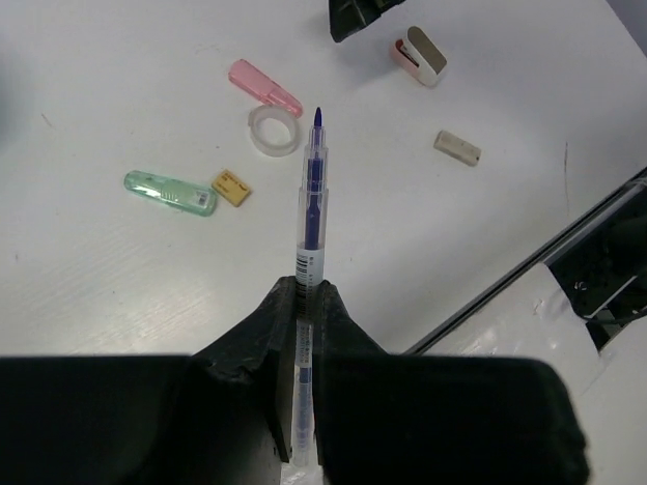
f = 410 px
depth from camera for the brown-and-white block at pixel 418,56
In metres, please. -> 0.454 metres
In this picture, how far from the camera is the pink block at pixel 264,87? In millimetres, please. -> 428 millimetres
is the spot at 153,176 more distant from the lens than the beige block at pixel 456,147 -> No
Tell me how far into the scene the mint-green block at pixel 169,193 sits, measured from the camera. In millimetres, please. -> 385 millimetres
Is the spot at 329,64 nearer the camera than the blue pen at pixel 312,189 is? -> No
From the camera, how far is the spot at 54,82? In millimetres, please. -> 393 millimetres
